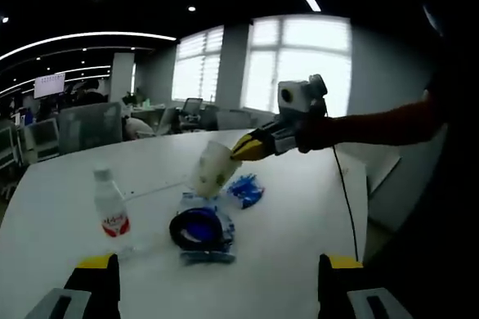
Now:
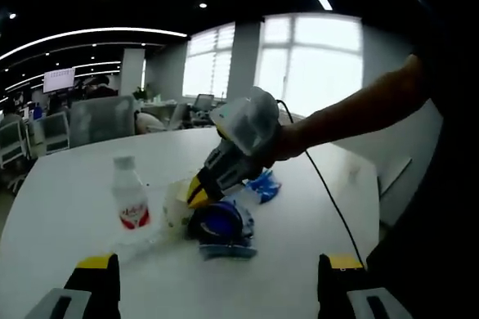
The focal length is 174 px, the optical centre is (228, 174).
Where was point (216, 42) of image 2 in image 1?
[204, 46]
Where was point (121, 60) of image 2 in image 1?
[111, 65]
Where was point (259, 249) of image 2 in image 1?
[239, 254]
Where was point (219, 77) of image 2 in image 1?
[207, 80]
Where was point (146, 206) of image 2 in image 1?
[126, 215]
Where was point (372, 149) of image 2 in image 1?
[362, 148]
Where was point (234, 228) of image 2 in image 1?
[214, 234]
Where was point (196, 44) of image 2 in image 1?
[185, 48]
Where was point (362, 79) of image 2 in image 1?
[351, 81]
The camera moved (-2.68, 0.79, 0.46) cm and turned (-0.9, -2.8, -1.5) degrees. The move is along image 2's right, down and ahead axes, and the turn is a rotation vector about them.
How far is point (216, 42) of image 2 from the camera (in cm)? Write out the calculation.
Same point in image 1: (204, 46)
Lens distortion: too large to triangulate
Estimated depth ≈ 315.6 cm
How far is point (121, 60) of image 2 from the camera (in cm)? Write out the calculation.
Same point in image 1: (111, 65)
Lens distortion: too large to triangulate
Estimated depth ≈ 382.4 cm
